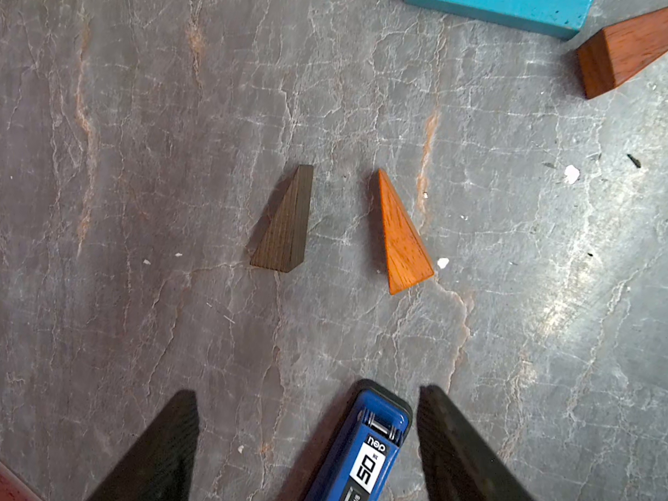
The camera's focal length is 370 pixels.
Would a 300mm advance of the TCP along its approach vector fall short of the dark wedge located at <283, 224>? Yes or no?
No.
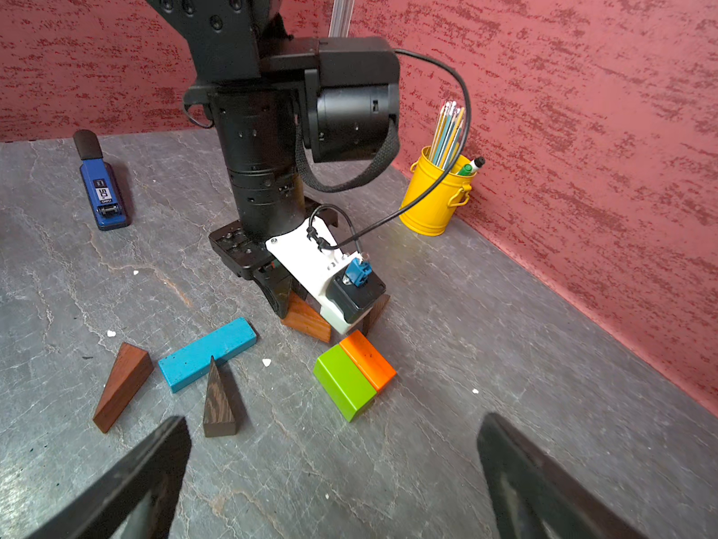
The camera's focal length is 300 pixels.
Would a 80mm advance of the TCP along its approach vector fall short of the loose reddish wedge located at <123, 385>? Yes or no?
Yes.
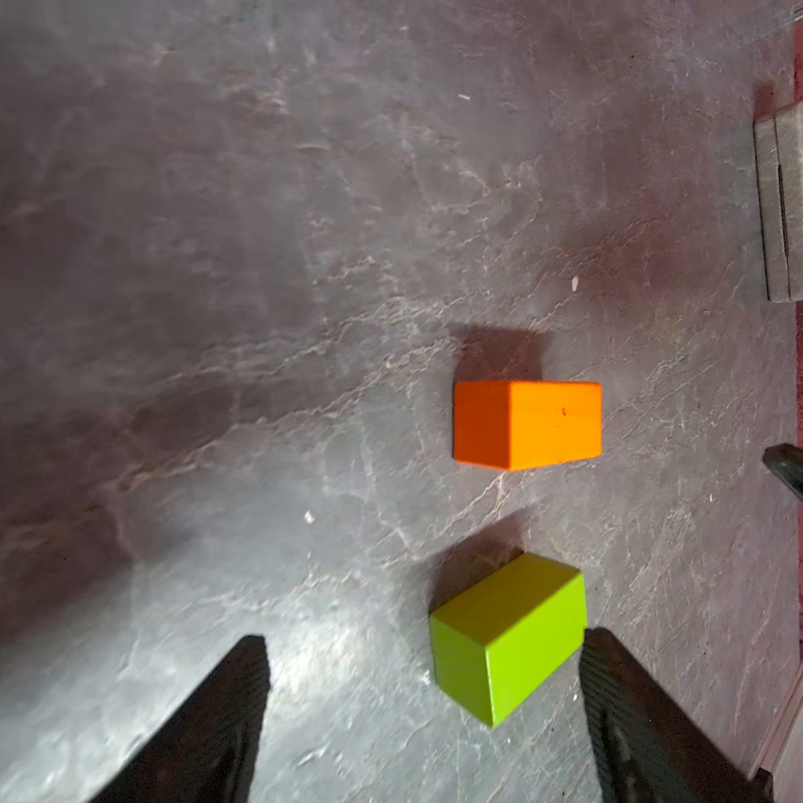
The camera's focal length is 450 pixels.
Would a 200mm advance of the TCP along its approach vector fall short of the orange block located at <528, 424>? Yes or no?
No.
